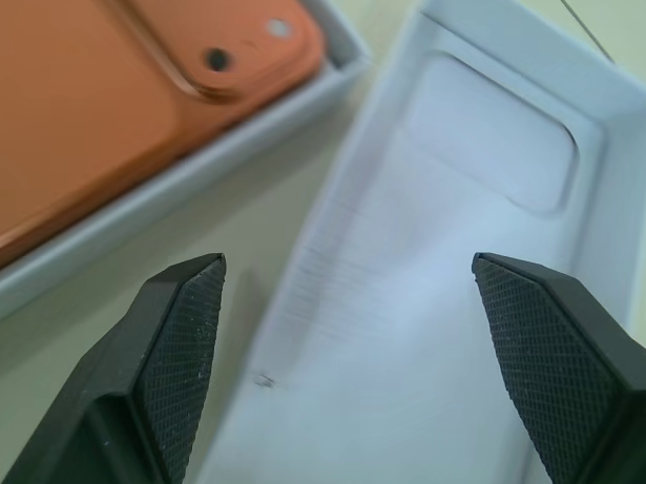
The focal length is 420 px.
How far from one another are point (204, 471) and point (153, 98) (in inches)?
3.62

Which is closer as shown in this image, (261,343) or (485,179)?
(261,343)

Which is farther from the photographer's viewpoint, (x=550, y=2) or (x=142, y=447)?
(x=550, y=2)

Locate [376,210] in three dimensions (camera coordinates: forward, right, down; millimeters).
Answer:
(133, 17, -10)

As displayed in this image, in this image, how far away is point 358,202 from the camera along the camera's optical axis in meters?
0.131

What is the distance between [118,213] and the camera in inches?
3.75

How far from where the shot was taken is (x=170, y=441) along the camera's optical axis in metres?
0.064

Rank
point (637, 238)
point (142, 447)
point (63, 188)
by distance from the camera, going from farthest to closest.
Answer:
point (637, 238), point (63, 188), point (142, 447)

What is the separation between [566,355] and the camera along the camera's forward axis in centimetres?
6.8

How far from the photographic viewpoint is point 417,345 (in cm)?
12.5

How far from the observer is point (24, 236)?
87 millimetres

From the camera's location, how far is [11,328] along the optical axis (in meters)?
0.096

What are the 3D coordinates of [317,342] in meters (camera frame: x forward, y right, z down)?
(0.116, -0.001, 0.028)

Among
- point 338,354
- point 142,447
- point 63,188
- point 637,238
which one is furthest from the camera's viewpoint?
point 637,238

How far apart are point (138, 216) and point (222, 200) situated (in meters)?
0.024

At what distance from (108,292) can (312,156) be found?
0.225ft

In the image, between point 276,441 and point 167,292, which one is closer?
point 167,292

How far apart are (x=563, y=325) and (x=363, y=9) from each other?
5.19 inches

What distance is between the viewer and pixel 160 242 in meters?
0.109

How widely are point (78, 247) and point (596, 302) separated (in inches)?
4.16

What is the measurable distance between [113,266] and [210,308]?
3.5 centimetres

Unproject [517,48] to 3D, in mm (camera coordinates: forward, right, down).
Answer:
(163, 77, -76)

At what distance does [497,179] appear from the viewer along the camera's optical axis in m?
0.151
